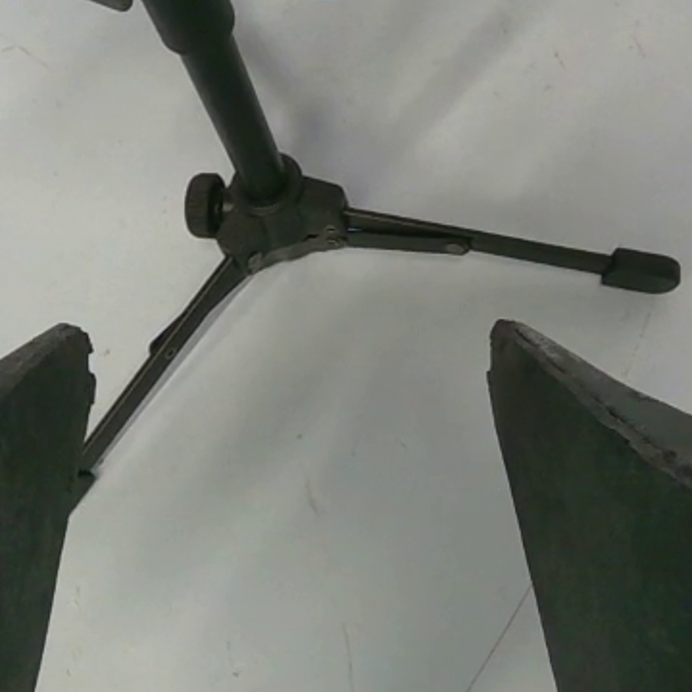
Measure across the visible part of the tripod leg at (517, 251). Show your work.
Real span ≈ 10.6 cm
Opposite edges: (346, 225), (679, 277)
Span in pixels = √((679 - 346)² + (277 - 225)²) = 337 px
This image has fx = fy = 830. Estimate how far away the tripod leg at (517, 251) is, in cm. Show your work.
Distance from the camera = focal length · real span / span in pixels = 830 · 10.6 / 337 = 26.1 cm
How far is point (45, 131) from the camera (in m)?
0.346
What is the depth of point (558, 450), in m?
0.113
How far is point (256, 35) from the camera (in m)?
0.347
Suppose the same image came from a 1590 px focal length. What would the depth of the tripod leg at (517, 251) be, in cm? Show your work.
Distance from the camera = focal length · real span / span in pixels = 1590 · 10.6 / 337 = 50.0 cm
